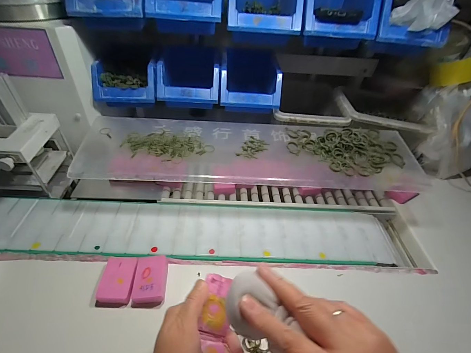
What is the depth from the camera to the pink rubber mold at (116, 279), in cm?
37.5
